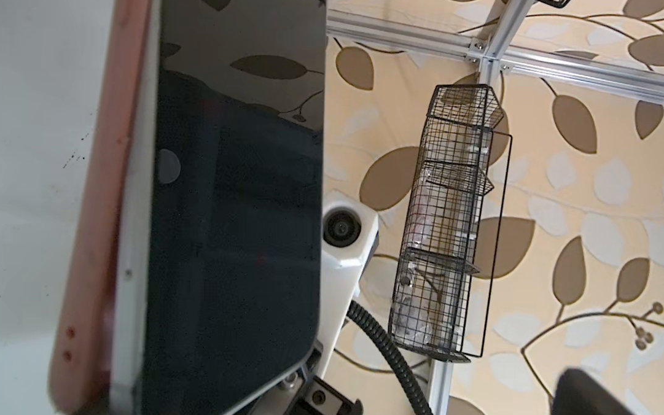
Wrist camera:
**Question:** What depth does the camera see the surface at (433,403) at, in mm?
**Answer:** about 649 mm

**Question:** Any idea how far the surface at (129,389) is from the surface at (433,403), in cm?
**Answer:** about 64.6 cm

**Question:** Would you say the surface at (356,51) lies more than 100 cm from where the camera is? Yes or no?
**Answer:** no

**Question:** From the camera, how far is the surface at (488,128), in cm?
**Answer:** about 69.2 cm

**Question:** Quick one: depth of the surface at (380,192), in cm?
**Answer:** about 74.4 cm

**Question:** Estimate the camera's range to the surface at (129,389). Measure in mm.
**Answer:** about 82 mm

